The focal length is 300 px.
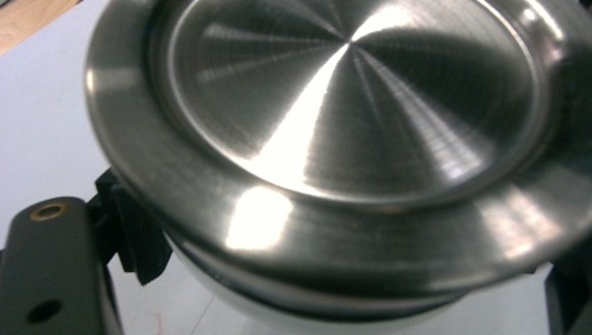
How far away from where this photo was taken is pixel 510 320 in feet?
0.623

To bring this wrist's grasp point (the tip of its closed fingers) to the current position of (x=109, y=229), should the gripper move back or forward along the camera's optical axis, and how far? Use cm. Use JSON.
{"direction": "back", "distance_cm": 2.8}

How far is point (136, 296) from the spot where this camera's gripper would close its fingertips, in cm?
15.9

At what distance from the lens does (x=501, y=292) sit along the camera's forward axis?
7.78 inches

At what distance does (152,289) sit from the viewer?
0.193 meters

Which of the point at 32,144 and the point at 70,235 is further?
the point at 32,144

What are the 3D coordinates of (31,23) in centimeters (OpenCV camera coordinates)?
(-29.4, -16.1, 33.5)

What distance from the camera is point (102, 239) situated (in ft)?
0.253

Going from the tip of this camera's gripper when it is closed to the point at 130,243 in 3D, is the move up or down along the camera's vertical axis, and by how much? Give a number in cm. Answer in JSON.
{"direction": "down", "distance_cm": 2.5}

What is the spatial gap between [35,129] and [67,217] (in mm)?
244

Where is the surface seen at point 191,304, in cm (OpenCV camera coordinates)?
(-6.5, 8.6, 18.9)

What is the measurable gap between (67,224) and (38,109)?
26.2cm

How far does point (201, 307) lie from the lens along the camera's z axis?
0.188 meters

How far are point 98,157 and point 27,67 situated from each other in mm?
135

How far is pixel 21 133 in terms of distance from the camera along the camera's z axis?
24.6 centimetres

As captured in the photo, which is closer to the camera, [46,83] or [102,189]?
[102,189]

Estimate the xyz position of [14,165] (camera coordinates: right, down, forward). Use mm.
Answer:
(-218, -2, 232)

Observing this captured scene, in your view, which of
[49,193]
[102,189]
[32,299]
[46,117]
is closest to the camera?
[32,299]

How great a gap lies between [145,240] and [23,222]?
27mm

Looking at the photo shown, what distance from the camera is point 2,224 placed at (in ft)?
0.690

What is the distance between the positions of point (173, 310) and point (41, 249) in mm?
146

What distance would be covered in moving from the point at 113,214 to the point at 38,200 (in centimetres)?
19.8

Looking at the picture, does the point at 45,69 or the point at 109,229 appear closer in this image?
the point at 109,229

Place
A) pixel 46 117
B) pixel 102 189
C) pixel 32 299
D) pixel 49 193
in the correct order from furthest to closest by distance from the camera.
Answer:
pixel 46 117 → pixel 49 193 → pixel 102 189 → pixel 32 299

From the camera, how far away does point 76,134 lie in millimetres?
247

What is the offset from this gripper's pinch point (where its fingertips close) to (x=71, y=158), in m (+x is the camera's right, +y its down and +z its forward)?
(-0.181, -0.003, 0.129)

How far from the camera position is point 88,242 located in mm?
65
